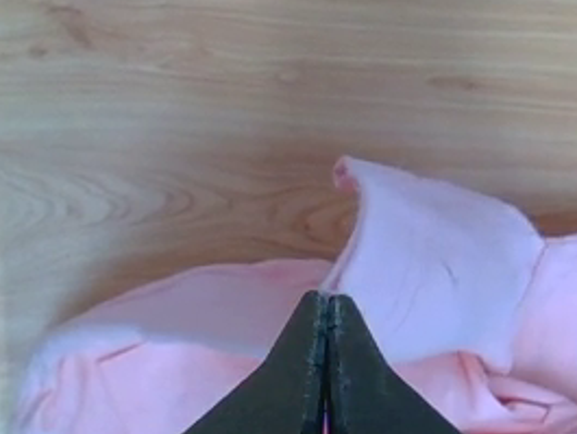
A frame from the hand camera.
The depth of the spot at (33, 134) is 39.6 cm.
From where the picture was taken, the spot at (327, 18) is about 40.7 cm away.
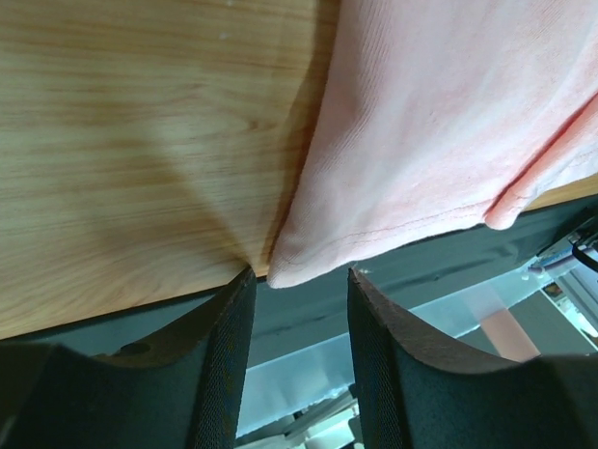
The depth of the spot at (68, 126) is 6.9 cm.
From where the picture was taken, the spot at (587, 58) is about 11.9 cm away.
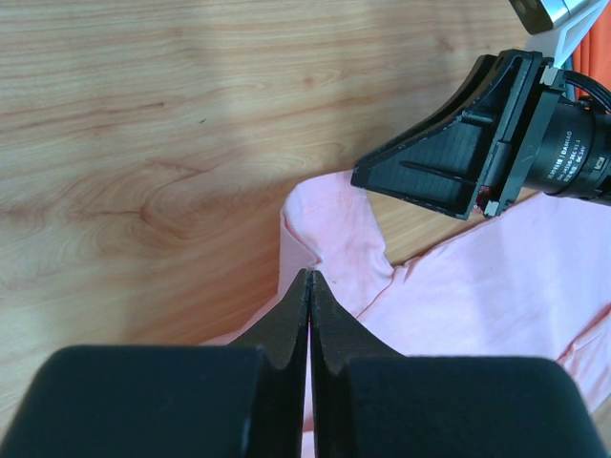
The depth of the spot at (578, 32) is 22.0 cm.
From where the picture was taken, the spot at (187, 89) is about 22.4 cm away.
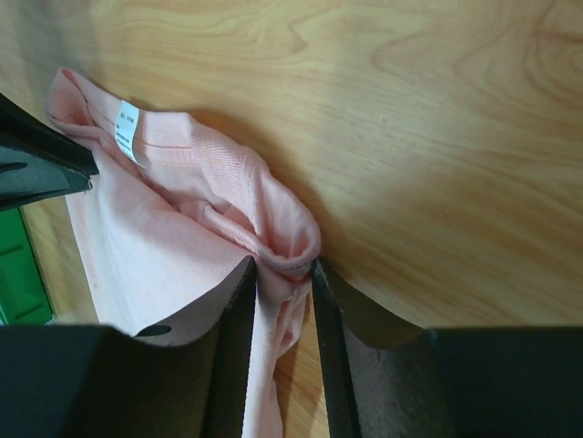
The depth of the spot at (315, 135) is 12.8 cm.
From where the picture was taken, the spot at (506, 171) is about 9.3 cm away.
